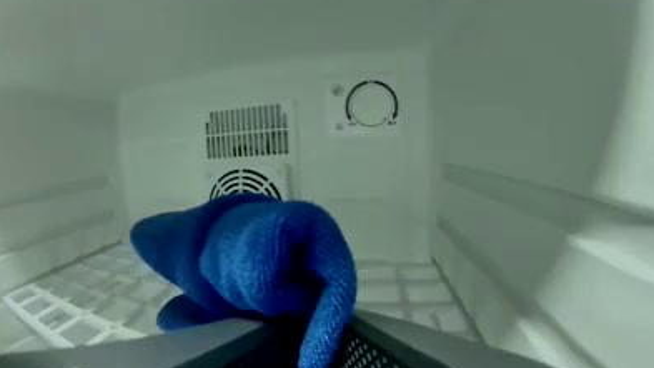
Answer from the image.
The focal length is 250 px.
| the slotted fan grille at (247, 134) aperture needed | 5.0 cm |
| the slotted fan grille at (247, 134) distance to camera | 23.6 cm |
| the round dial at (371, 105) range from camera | 21.1 cm |
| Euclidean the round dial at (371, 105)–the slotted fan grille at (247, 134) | 12.0 cm |
